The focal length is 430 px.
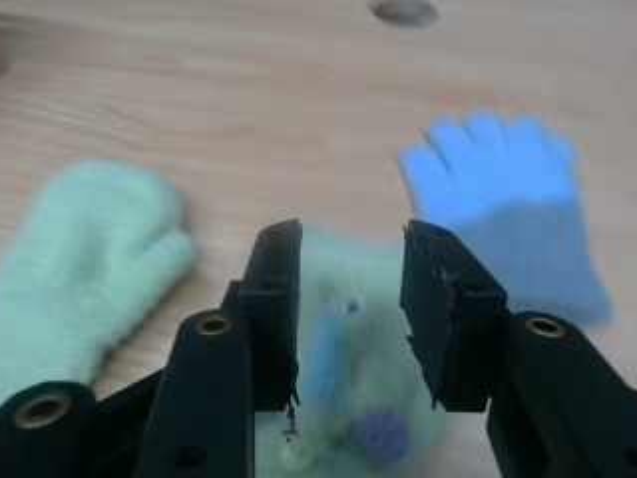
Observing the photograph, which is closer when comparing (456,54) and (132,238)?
(132,238)

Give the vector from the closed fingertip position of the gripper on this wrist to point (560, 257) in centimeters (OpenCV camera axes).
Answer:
(8.8, 0.1, 5.9)

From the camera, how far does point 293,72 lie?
28.2 cm

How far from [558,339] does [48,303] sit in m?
0.163

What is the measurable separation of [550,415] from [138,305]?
0.464ft

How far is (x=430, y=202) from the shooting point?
7.96 inches

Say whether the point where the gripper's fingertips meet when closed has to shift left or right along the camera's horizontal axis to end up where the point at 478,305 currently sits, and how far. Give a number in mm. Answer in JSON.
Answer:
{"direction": "right", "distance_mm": 20}

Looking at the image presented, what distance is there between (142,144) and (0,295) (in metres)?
0.111

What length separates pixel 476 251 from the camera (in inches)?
6.95

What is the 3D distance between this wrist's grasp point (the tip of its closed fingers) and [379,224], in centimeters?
9.3

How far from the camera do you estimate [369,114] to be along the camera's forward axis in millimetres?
253

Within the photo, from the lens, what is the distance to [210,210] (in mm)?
208

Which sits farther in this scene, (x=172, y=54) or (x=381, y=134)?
(x=172, y=54)

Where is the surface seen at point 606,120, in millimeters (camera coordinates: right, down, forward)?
(164, -68, 248)

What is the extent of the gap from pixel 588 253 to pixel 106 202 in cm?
19.8

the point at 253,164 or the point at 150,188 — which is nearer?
the point at 150,188

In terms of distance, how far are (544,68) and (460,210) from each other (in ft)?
0.507

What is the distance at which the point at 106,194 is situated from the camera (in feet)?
0.593

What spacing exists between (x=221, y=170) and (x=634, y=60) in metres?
0.278

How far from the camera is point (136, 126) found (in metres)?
0.249

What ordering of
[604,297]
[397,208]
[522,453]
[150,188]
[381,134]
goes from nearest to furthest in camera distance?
[522,453] < [604,297] < [150,188] < [397,208] < [381,134]

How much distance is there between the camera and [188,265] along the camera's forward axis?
16.9 cm

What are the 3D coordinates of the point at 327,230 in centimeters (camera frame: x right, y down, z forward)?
(0.4, -0.4, 20.0)

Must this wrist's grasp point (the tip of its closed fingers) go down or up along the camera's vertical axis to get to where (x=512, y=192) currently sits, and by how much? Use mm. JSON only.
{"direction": "up", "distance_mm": 28}

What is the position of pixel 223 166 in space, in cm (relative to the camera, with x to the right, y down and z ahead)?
(-5.0, -3.8, 22.7)

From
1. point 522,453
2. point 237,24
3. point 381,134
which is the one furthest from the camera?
point 237,24

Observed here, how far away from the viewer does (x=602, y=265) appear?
0.187 meters
